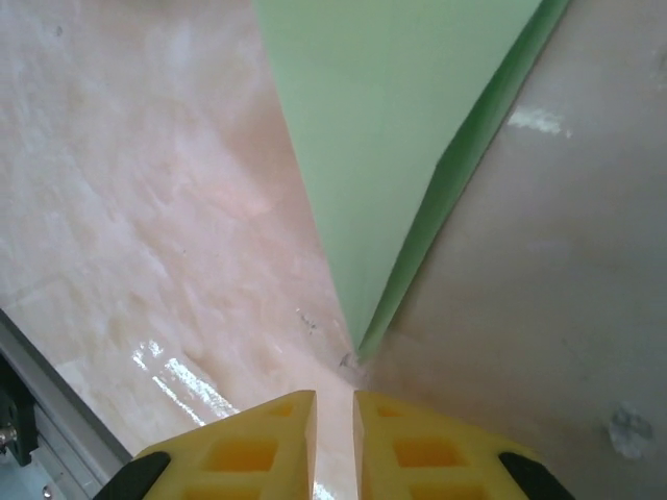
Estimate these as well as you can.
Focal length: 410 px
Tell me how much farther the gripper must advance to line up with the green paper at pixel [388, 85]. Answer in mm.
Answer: 16 millimeters.
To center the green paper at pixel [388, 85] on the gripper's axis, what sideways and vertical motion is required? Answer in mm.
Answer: Right by 10 millimeters and up by 67 millimeters.
